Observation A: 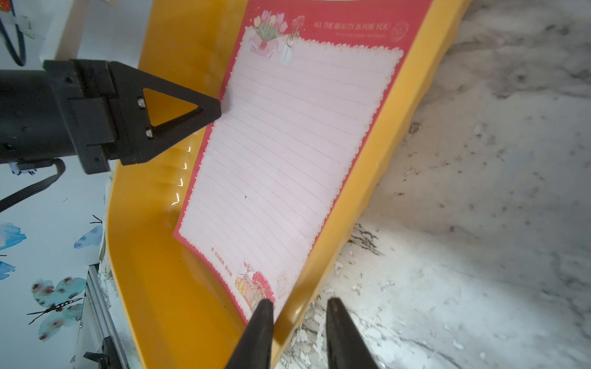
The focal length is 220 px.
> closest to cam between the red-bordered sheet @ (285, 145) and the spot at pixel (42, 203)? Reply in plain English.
Of the red-bordered sheet @ (285, 145) and the spot at pixel (42, 203), the lower depth value goes to the red-bordered sheet @ (285, 145).
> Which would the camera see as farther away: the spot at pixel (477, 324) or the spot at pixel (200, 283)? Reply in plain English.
Between the spot at pixel (477, 324) and the spot at pixel (200, 283), the more distant from the lens is the spot at pixel (200, 283).
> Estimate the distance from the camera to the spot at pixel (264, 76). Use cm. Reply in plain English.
From the viewpoint of this photo, the spot at pixel (264, 76) is 18.0 centimeters away.
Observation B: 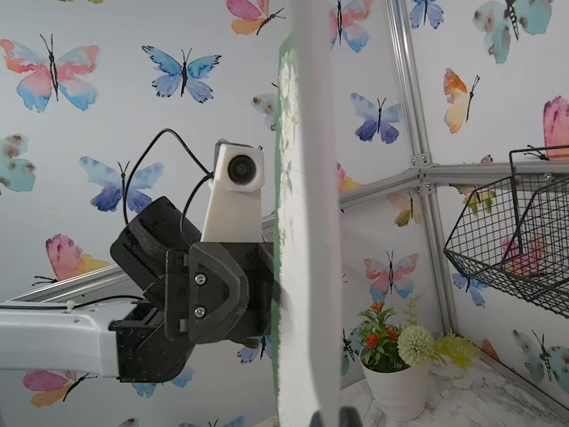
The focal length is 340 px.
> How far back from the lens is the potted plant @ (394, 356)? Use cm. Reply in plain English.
Seen from the camera, the potted plant @ (394, 356) lies at a depth of 58.4 centimeters.
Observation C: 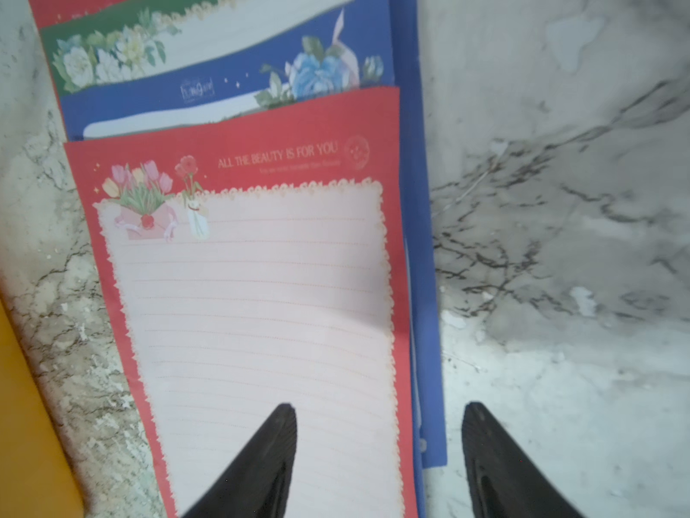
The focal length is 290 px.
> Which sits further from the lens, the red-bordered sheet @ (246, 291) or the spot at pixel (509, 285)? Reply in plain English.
As for the spot at pixel (509, 285) and the red-bordered sheet @ (246, 291), the farther away is the red-bordered sheet @ (246, 291).
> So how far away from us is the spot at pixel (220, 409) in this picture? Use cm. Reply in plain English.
The camera sees the spot at pixel (220, 409) at a depth of 17.3 centimeters.
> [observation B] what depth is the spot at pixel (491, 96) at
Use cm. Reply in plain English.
The depth of the spot at pixel (491, 96) is 54.1 centimeters.
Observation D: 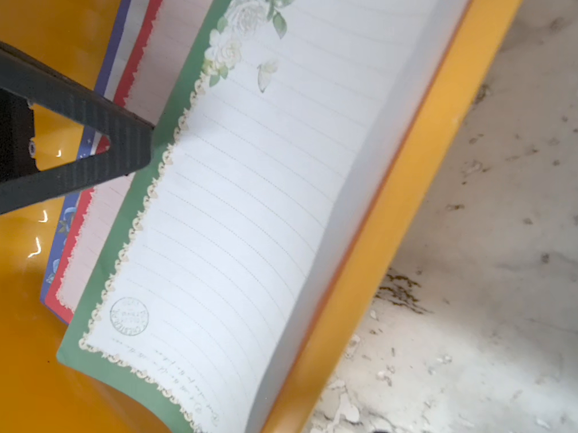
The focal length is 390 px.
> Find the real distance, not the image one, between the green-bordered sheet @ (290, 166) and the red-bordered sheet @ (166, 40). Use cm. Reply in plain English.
The actual distance between the green-bordered sheet @ (290, 166) and the red-bordered sheet @ (166, 40) is close to 10.0 centimeters.
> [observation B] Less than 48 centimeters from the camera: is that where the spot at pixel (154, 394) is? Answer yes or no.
no
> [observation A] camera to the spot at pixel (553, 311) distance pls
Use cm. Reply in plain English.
The spot at pixel (553, 311) has a depth from the camera of 9.7 centimeters.
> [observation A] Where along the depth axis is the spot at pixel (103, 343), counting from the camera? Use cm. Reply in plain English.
Looking through the camera, the spot at pixel (103, 343) is about 42.0 centimeters away.
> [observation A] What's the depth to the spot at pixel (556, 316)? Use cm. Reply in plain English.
The depth of the spot at pixel (556, 316) is 9.7 centimeters.
